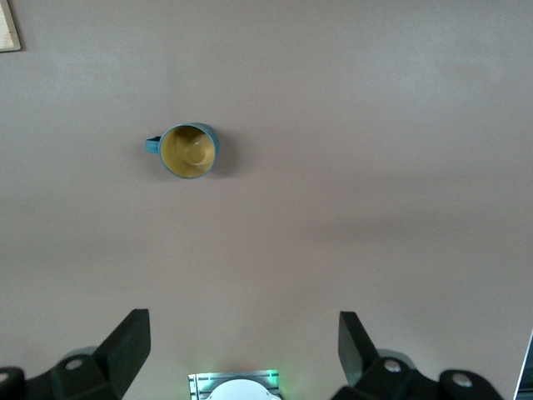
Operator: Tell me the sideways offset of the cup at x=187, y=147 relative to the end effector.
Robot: 0.13m left, roughly.
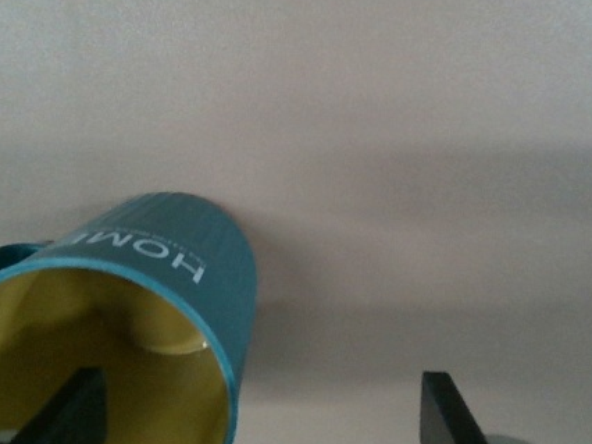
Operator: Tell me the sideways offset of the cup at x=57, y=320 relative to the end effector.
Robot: 0.08m left, roughly.
